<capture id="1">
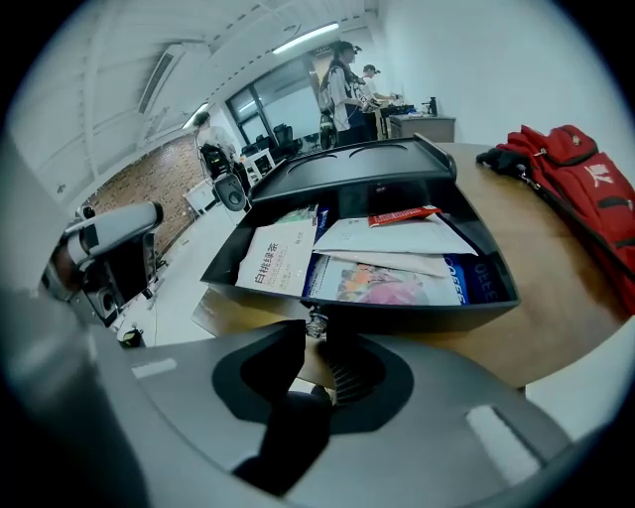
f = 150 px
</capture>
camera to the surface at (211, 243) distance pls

2.13 metres

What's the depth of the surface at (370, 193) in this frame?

0.15 metres

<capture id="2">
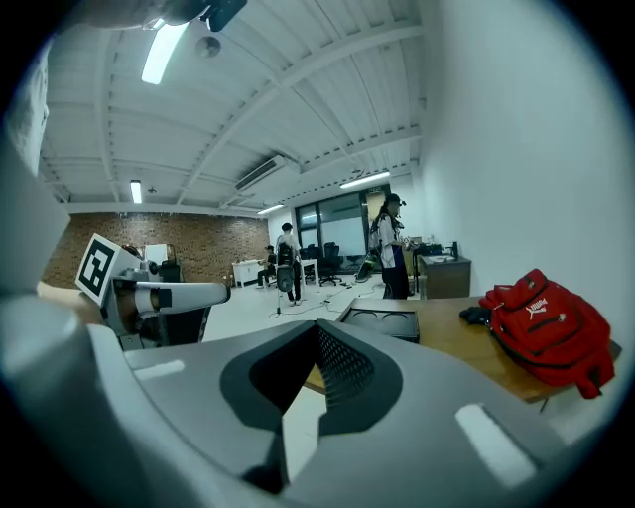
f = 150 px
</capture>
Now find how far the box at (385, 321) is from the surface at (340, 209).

4.60 metres

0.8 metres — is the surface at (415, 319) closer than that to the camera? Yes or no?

Yes

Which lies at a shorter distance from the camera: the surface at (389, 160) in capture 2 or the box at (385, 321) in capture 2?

The box at (385, 321) in capture 2

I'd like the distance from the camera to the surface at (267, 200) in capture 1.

0.19 metres

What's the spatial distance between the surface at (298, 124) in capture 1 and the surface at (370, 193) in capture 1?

4.48 metres

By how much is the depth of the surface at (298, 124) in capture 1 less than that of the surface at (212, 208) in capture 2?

1.05 metres

